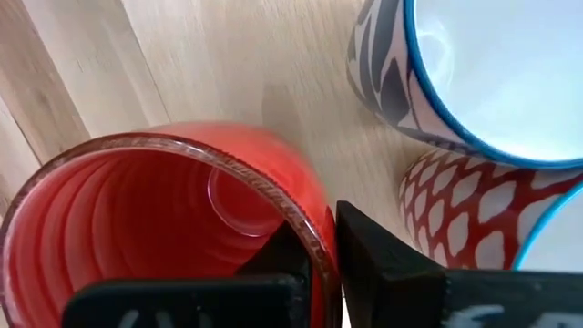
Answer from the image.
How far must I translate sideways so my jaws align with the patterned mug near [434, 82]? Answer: 0.9 in right
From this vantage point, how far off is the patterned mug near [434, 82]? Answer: 2.8 in
